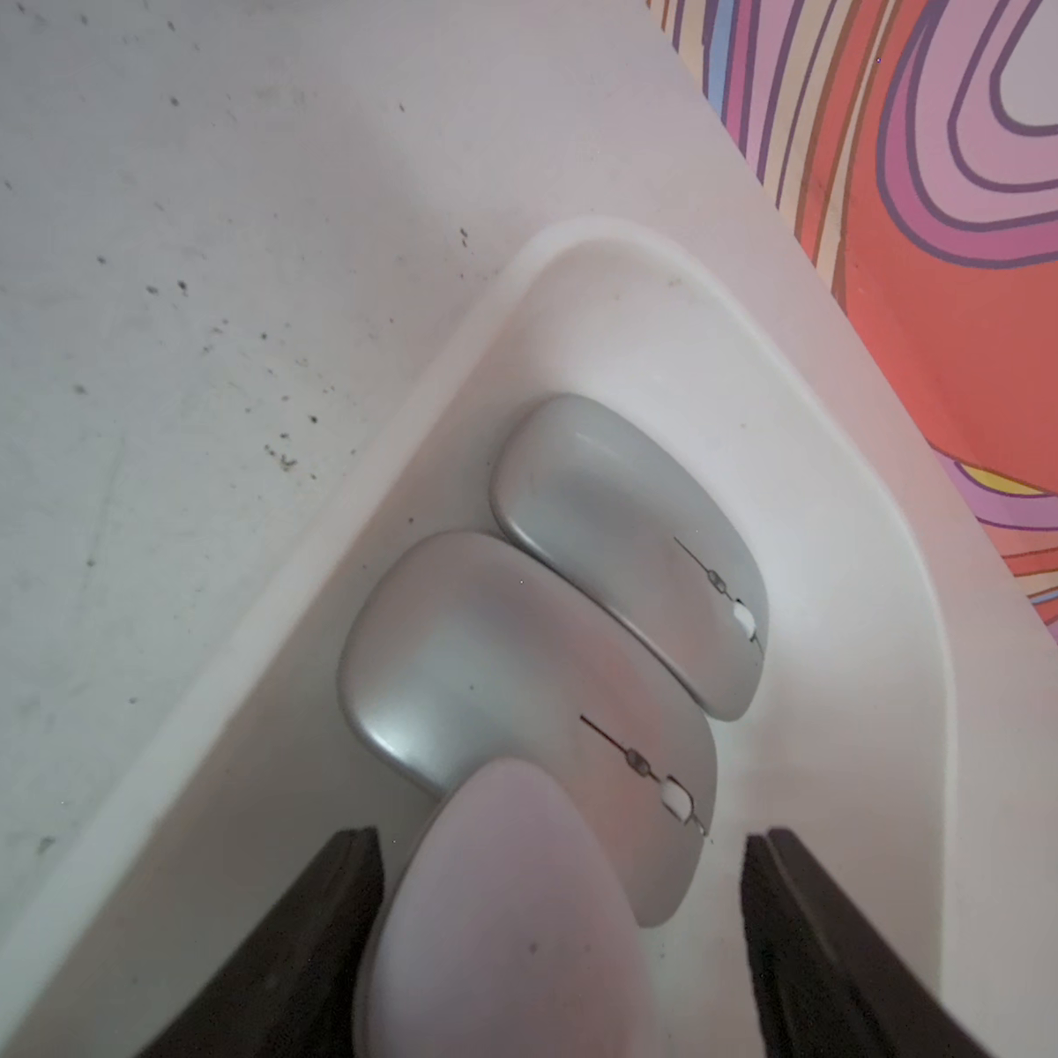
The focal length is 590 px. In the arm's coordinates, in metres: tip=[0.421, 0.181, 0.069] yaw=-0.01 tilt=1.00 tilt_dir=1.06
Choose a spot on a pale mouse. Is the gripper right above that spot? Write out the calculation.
Pale mouse: at (500, 918)
Where the gripper would land: (431, 836)
Offset right in the image ~ -0.016 m (as if seen from straight overhead; perspective puts the point's pixel right of the landing spot)
Offset up in the image ~ -0.005 m
Image right, in the arm's axes = (cos(yaw), sin(yaw)) = (cos(-0.01), sin(-0.01)) = (1.000, -0.010)
Image up, in the arm's axes = (-sin(yaw), cos(yaw)) = (0.010, 1.000)
Move = offset right * image right + offset up * image up = -0.016 * (1.000, -0.010) + (-0.005) * (0.010, 1.000) = (-0.016, -0.005) m
Target = tip + move = (0.421, 0.181) + (-0.016, -0.005) = (0.405, 0.176) m
Distance to move = sqrt((-0.016)**2 + (-0.005)**2) = 0.017 m
Lined up (within 0.02 m)? 0.017 < 0.02, so yes
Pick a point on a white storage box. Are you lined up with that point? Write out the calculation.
White storage box: at (581, 265)
Where the gripper would land: (431, 836)
Offset right in the image ~ 0.001 m
Offset up in the image ~ 0.116 m
Image right, in the arm's axes = (cos(yaw), sin(yaw)) = (cos(-0.01), sin(-0.01)) = (1.000, -0.010)
Image up, in the arm's axes = (-sin(yaw), cos(yaw)) = (0.010, 1.000)
Move = offset right * image right + offset up * image up = 0.001 * (1.000, -0.010) + 0.116 * (0.010, 1.000) = (0.002, 0.116) m
Target = tip + move = (0.421, 0.181) + (0.002, 0.116) = (0.423, 0.297) m
Distance to move = sqrt(0.002**2 + 0.116**2) = 0.116 m
Lined up (within 0.02 m)? 0.116 >= 0.02, so no
